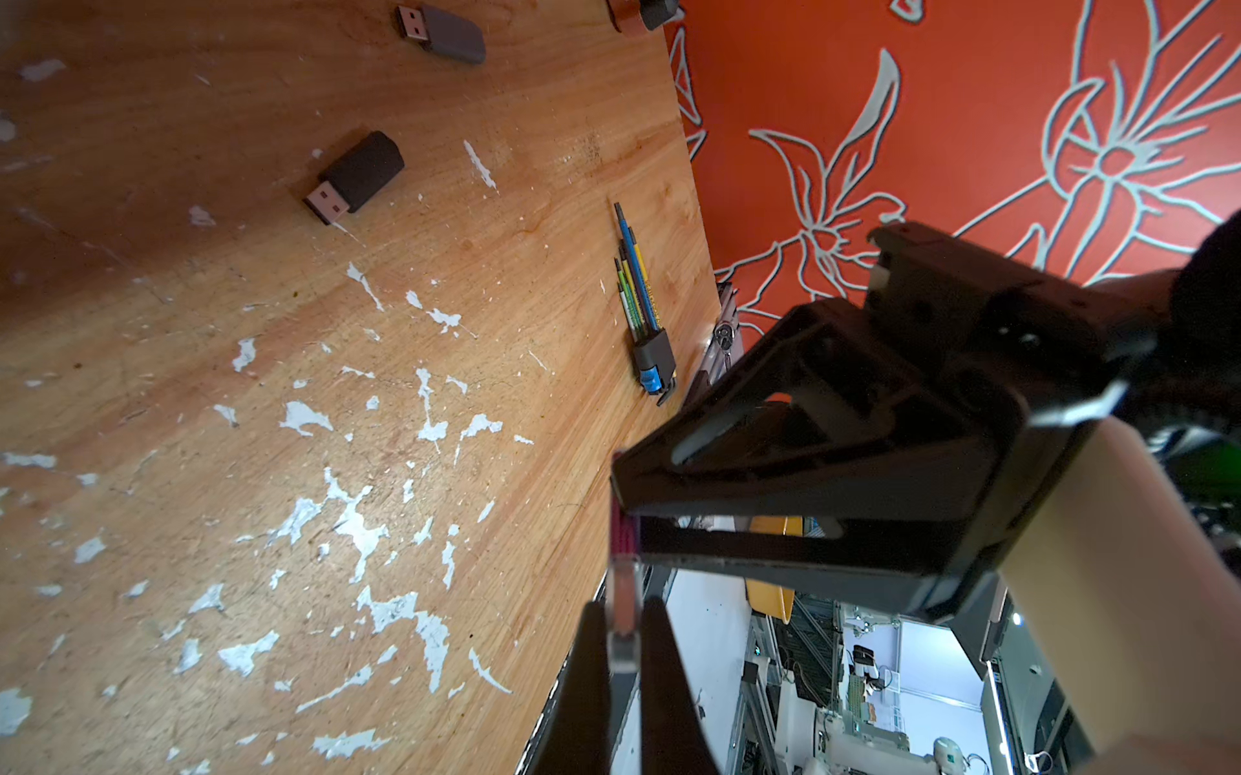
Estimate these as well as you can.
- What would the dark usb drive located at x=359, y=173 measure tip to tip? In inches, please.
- Somewhere around 1.9 inches.
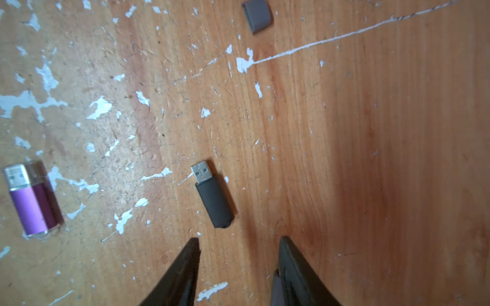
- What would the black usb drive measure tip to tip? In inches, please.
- Somewhere around 2.0 inches.
